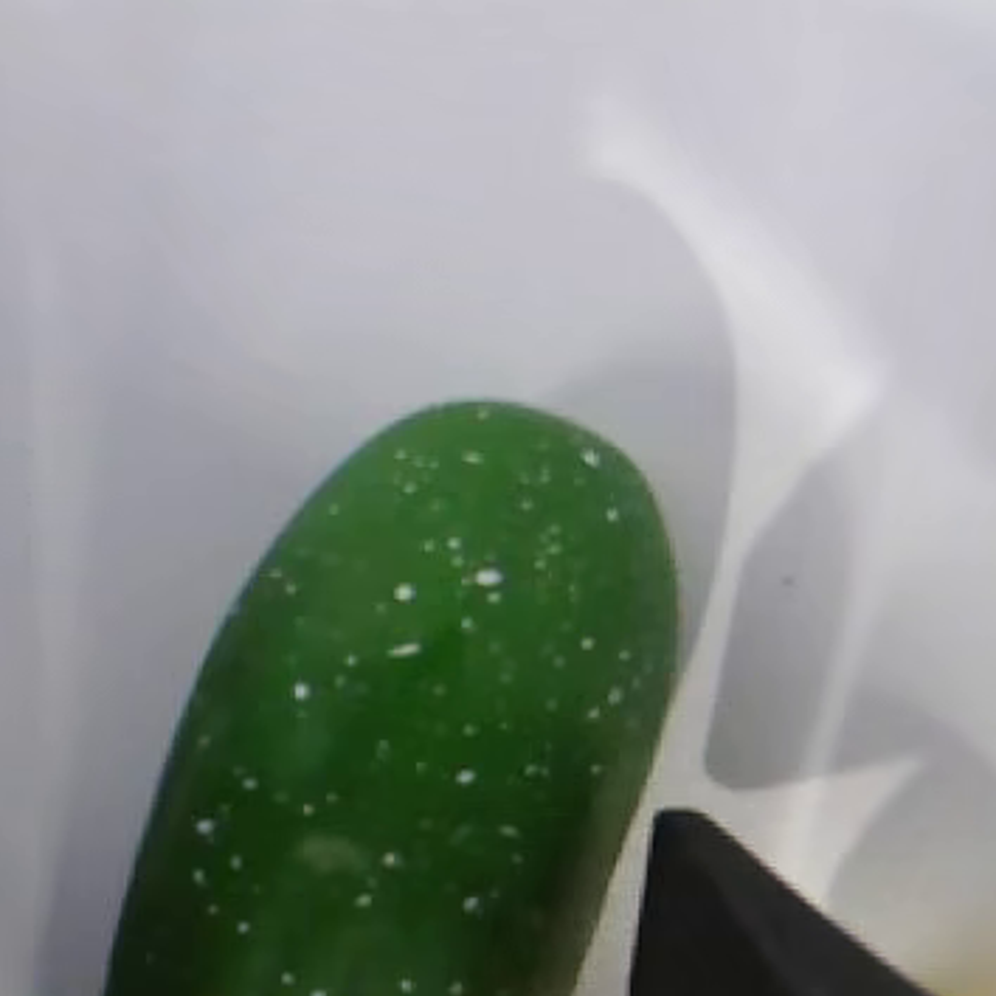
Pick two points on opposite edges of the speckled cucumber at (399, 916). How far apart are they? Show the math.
True size: about 4.2 cm
Edges: (148, 828), (575, 978)
Apparent size = sqrt((575 - 148)^2 + (978 - 828)^2) = 453 px
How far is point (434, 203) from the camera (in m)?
0.14
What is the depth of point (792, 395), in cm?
12.8
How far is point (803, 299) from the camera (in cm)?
12.5
